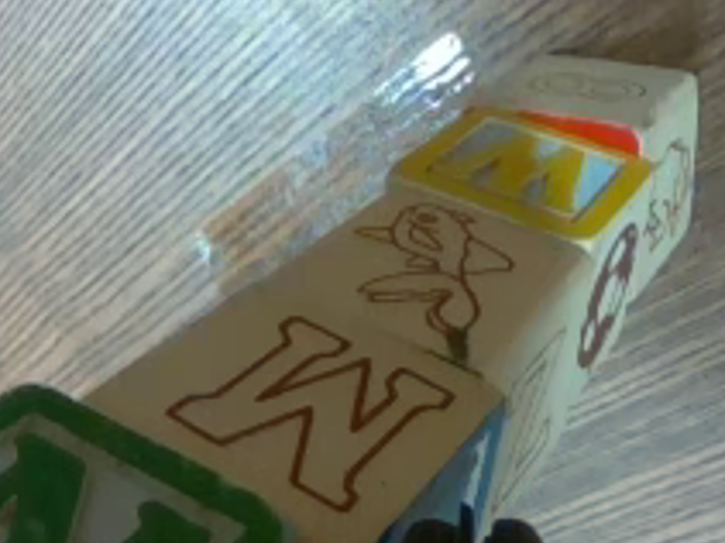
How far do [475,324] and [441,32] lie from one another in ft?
0.316

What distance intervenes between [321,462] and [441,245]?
41mm

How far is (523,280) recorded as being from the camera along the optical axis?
129mm

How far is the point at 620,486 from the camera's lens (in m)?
0.225

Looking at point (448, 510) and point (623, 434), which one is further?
point (623, 434)

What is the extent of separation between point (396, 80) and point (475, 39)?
0.066 ft

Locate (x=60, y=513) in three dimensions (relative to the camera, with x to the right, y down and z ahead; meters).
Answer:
(-0.022, 0.018, 0.088)

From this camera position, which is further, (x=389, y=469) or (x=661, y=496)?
(x=661, y=496)

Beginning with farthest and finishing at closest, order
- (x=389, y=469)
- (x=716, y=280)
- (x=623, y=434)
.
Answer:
(x=623, y=434), (x=716, y=280), (x=389, y=469)

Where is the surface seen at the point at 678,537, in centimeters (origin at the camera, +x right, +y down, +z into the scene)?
(6.4, 5.3, 22.3)

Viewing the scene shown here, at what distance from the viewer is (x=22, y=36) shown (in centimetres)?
26.6

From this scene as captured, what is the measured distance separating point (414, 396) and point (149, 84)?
160mm

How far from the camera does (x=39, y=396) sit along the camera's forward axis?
10.0 cm

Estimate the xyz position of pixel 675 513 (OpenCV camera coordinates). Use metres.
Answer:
(0.062, 0.048, 0.221)

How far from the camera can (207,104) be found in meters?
0.242

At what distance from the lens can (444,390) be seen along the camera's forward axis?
110 mm

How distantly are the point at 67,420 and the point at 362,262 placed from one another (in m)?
0.040

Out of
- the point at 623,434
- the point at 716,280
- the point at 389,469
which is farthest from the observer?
the point at 623,434

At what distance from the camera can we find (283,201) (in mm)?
242

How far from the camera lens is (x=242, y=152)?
0.243m

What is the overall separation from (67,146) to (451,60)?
11.1 cm

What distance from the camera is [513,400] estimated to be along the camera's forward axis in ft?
0.391

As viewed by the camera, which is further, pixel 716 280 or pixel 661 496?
pixel 661 496
